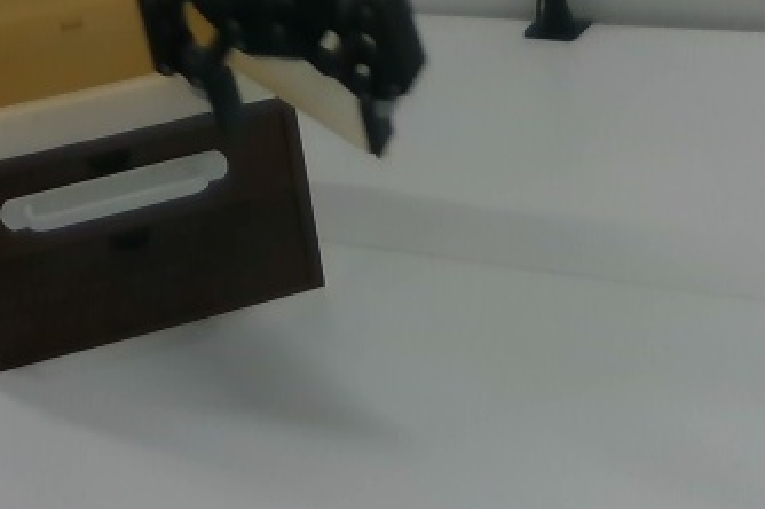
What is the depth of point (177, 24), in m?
0.747
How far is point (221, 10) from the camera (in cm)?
71.6
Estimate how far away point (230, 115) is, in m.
0.781
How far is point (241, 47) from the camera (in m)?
0.731
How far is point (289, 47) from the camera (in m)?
0.708
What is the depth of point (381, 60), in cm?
70.1
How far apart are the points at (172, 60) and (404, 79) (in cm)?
13.6
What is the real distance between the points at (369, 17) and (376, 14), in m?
0.004
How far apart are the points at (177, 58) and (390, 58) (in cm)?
12.9
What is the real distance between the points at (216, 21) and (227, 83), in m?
0.056
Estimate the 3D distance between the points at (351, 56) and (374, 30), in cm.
3.2
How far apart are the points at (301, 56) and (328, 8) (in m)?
0.033
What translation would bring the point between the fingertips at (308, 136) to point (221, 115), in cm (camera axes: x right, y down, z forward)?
-4.9, -1.1, -0.2
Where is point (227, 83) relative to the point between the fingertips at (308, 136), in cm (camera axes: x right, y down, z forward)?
-4.4, -2.9, -0.5
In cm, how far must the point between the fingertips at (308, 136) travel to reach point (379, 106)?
6.1
